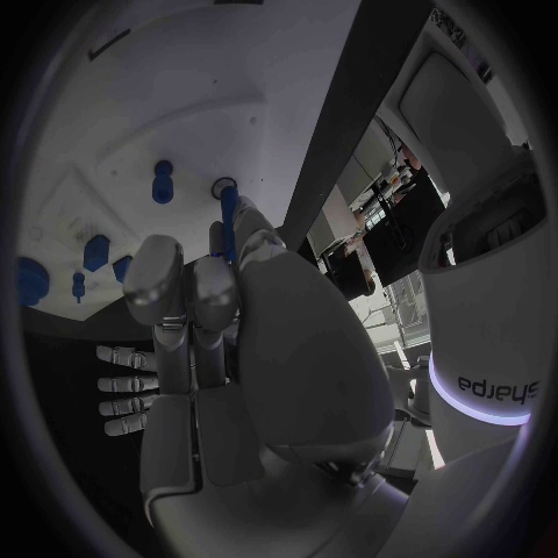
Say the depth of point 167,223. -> 0.117 meters
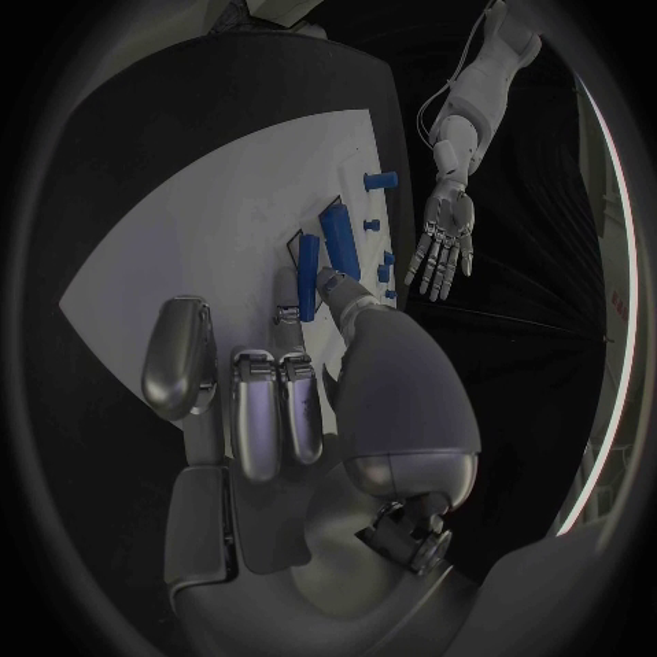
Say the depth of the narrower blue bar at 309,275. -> 0.127 meters
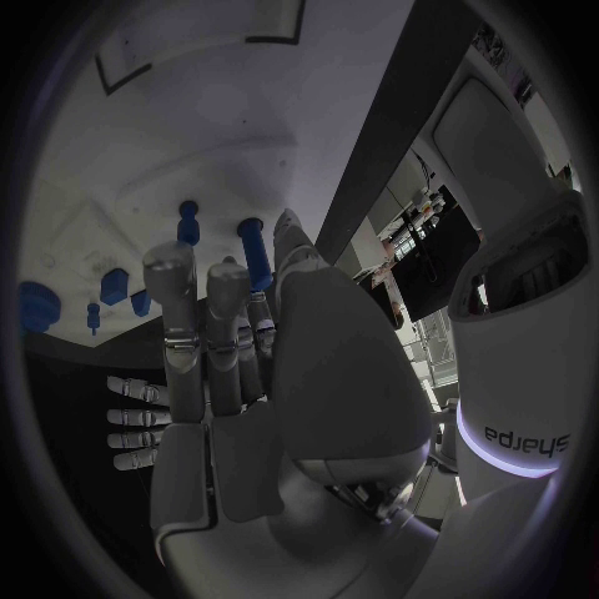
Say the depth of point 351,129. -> 0.086 meters
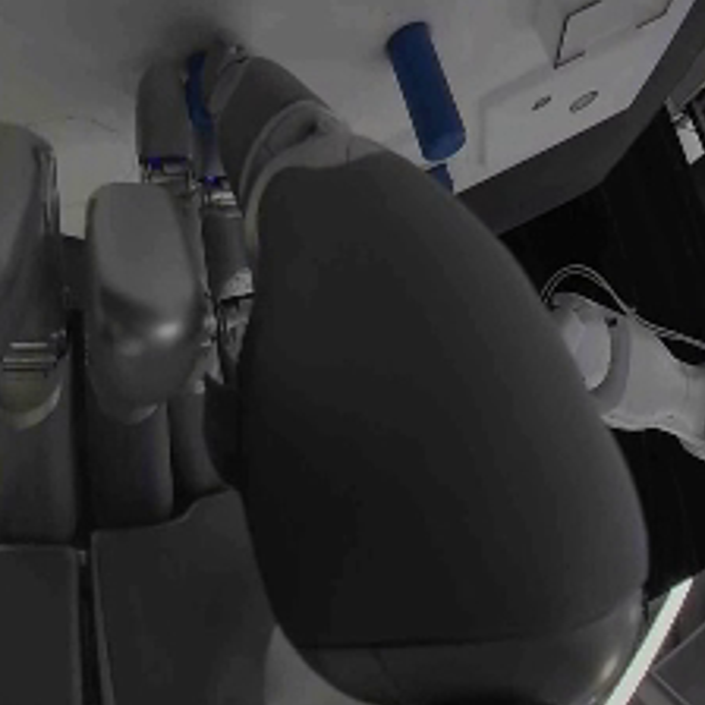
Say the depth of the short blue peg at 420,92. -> 0.121 meters
